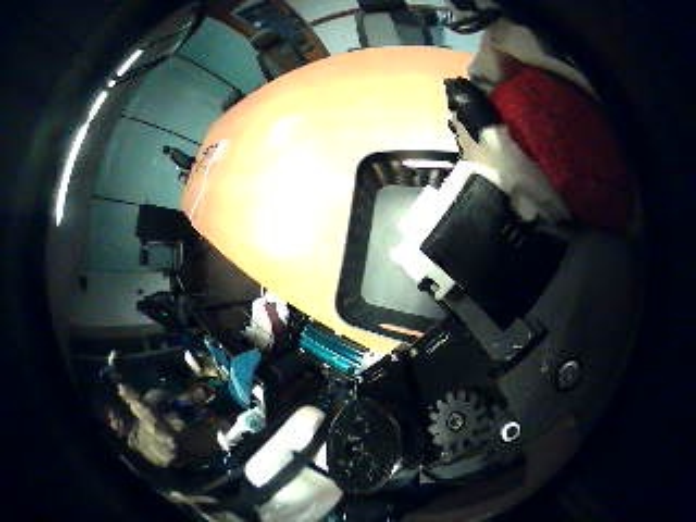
Less than 20 inches from the camera: is that where the surface at (381, 151) is? Yes or no?
Yes

Give me the depth of the surface at (233, 127). Answer in inches. A rough figure will do.
Approximately 38 inches

Relative to the camera, is the surface at (249, 329) nearer than the surface at (333, 364)? Yes or no?
No

What's the range from the camera to the surface at (370, 205) in inches? A rough figure will do.
Approximately 16 inches

How distant is the surface at (381, 151) from the surface at (370, 205) in inches? A rough figure will do.
Approximately 6 inches

